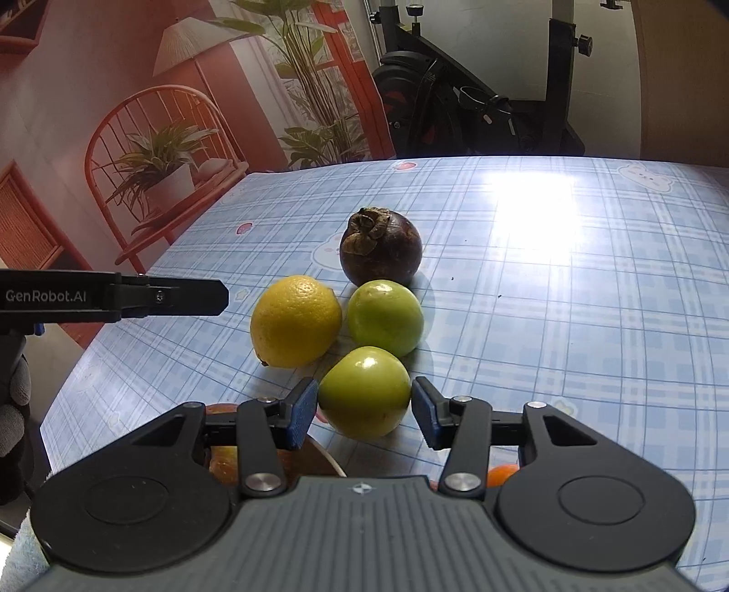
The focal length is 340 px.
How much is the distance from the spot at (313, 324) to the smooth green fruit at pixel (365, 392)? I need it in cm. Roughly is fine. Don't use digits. eight centimetres
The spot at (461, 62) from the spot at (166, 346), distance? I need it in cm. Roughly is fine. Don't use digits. one hundred thirty-four centimetres
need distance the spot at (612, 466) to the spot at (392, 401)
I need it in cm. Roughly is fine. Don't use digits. nine centimetres
